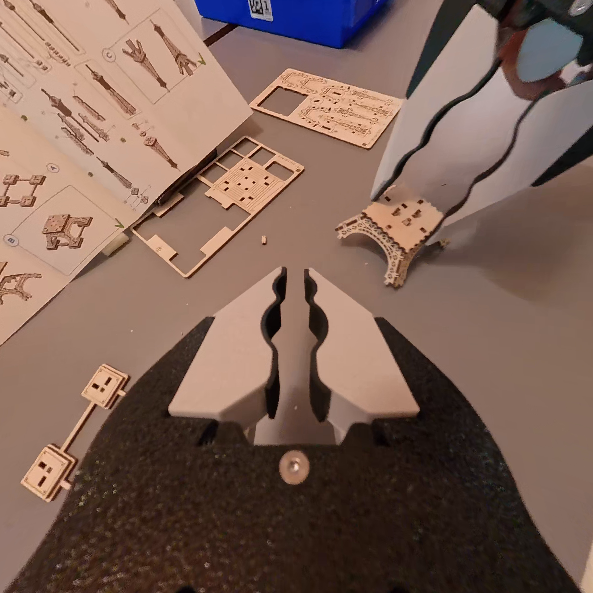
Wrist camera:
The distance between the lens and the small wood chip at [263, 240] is 22.9cm.
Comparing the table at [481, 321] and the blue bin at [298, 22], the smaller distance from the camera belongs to the table.
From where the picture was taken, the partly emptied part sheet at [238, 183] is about 25.9cm away.
